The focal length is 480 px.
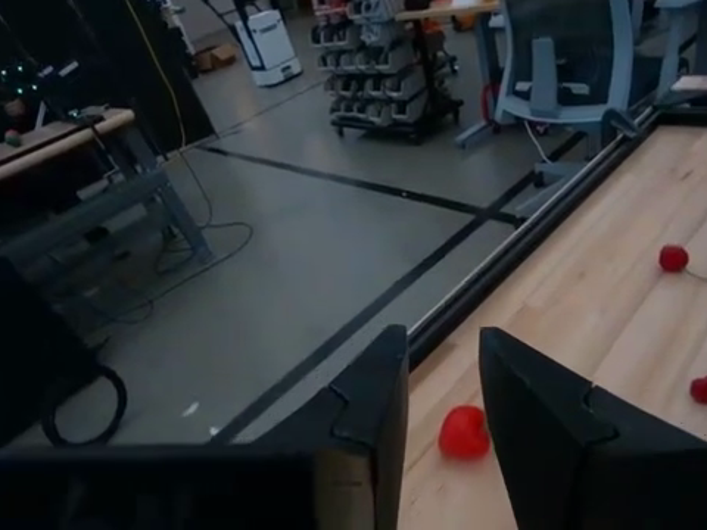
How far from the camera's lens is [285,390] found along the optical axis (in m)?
1.716

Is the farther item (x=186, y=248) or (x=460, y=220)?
(x=186, y=248)

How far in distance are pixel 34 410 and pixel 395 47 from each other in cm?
267.6

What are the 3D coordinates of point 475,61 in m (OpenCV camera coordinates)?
(1.060, -1.774, 4.059)

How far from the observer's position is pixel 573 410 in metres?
0.064

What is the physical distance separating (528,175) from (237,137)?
3.175 metres

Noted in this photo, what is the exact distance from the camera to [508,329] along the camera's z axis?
0.435 m

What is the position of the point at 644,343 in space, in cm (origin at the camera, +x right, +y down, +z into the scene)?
(24.1, 6.5, 37.1)

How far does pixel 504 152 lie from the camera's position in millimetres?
2755

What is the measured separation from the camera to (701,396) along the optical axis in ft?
1.021

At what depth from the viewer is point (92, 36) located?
3.915m

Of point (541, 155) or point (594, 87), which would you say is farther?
point (541, 155)

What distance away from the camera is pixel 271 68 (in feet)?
19.381

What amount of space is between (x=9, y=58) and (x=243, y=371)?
2.522 m

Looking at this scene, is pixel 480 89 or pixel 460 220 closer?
pixel 460 220

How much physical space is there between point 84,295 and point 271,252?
1125 millimetres

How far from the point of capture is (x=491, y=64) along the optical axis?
290.3 centimetres

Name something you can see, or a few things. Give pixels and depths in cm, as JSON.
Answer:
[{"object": "red strawberry", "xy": [464, 432], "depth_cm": 33.3}]
